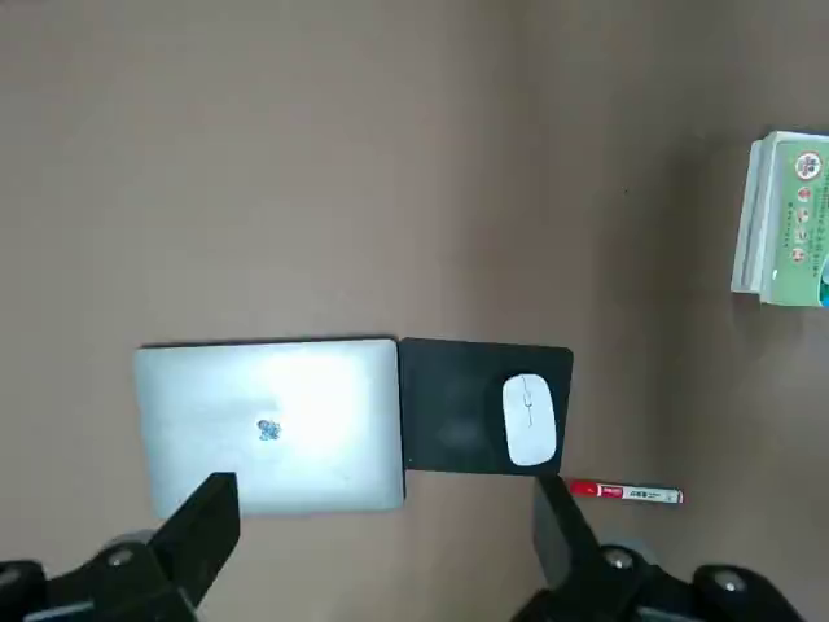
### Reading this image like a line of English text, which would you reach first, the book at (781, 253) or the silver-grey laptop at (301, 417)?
the silver-grey laptop

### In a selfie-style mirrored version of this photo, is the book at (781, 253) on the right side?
no

